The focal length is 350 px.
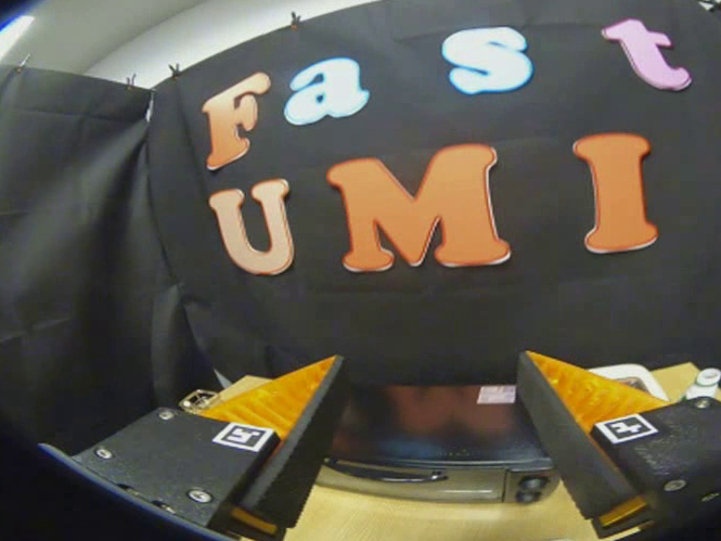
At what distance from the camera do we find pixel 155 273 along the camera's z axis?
44.22 inches

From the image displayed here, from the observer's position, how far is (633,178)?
0.53 meters

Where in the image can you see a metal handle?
(387, 476)

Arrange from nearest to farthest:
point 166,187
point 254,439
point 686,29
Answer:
point 254,439 → point 686,29 → point 166,187

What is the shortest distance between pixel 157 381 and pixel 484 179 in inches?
51.32

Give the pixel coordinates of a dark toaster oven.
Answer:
(436, 453)

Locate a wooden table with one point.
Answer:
[420,523]

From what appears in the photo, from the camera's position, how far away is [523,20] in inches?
21.39

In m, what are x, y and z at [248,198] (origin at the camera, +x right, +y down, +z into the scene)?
(-0.305, -0.210, 0.903)

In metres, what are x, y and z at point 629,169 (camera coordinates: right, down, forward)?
(0.524, -0.223, 0.526)

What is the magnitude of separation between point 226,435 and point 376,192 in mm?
710

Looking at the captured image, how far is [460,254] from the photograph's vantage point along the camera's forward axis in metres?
0.70

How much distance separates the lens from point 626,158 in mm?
525

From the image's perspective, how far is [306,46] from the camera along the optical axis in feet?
2.48

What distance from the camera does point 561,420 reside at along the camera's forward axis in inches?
3.29

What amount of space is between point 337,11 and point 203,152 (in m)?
0.60

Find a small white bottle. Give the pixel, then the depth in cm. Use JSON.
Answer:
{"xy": [707, 380], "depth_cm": 28.4}

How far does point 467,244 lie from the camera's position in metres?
0.69

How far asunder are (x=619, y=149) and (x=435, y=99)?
1.340 ft

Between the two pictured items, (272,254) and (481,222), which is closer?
(481,222)

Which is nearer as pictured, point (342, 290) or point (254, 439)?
point (254, 439)
